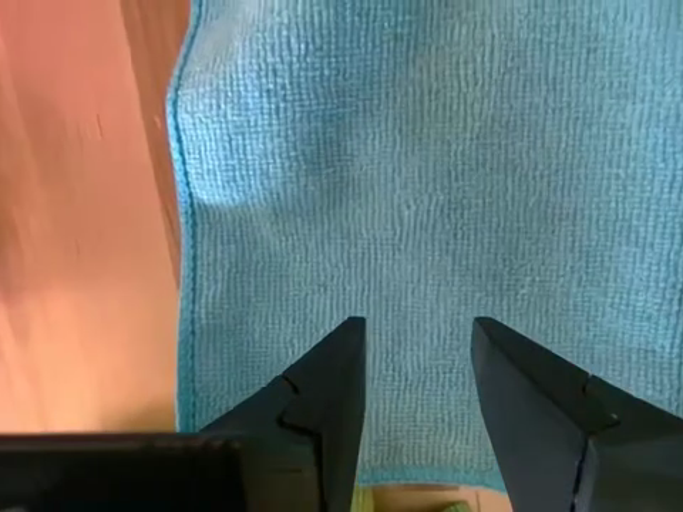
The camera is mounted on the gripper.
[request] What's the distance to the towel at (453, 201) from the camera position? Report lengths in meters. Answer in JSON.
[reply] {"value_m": 0.130}
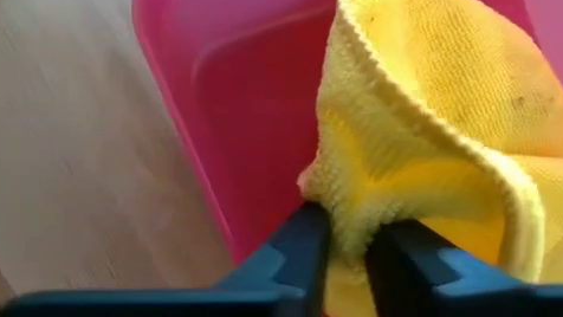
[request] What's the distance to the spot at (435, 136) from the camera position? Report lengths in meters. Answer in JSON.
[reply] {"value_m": 0.088}
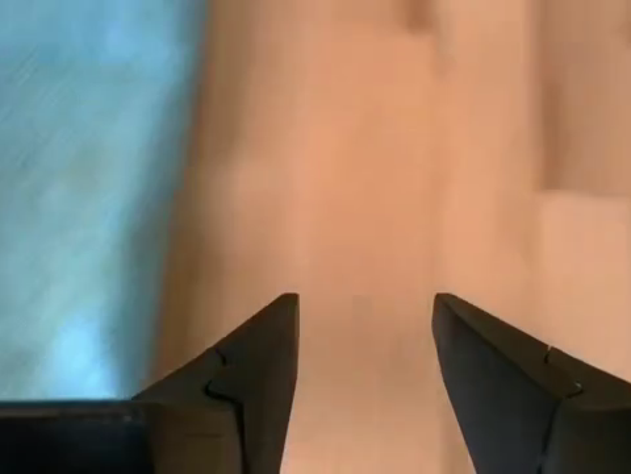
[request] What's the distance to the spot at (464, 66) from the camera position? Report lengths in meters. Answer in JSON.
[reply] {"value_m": 0.159}
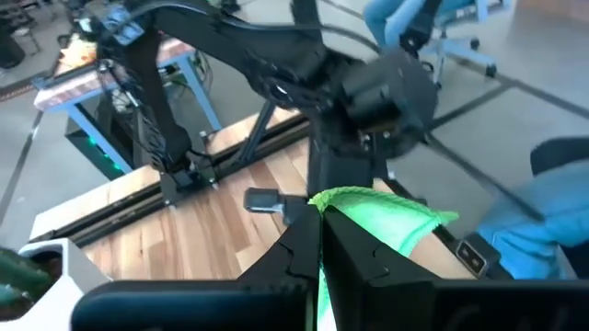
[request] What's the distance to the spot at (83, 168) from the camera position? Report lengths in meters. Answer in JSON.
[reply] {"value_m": 2.248}
